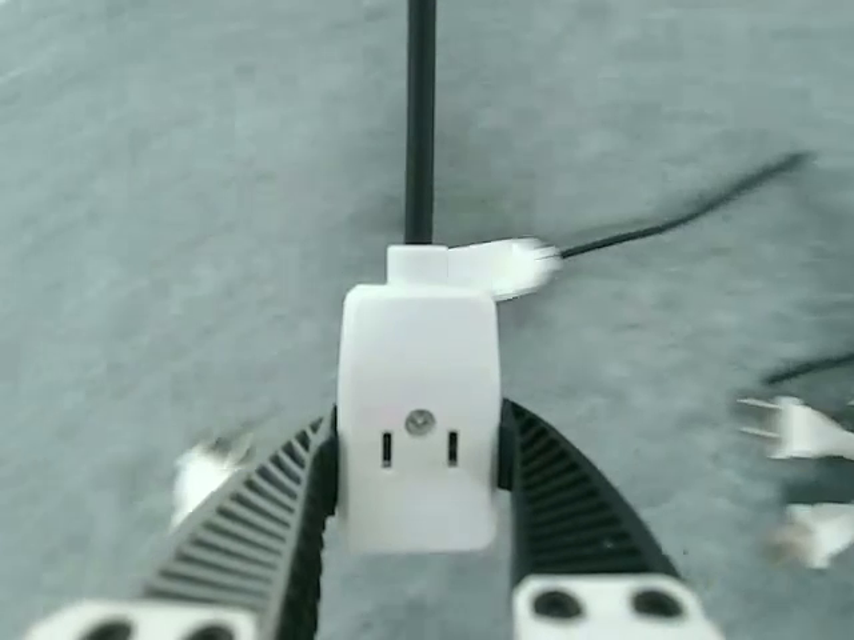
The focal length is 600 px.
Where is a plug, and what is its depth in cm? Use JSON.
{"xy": [795, 430], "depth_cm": 22.4}
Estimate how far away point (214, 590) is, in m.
0.08
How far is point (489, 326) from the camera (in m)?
0.12
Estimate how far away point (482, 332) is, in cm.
12.0
